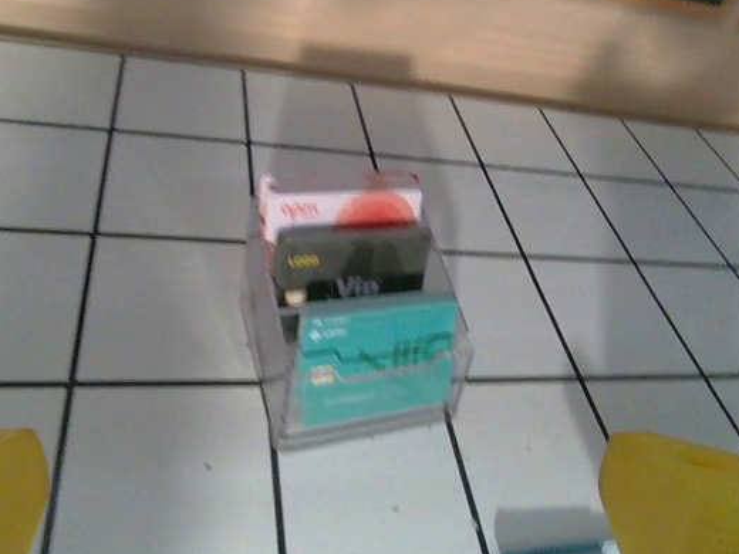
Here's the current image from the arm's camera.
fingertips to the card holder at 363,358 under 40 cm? Yes
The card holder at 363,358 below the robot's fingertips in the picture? No
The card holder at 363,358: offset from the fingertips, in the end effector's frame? Right 2.2 cm, then down 10.1 cm, then forward 16.2 cm
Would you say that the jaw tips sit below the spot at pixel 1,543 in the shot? No
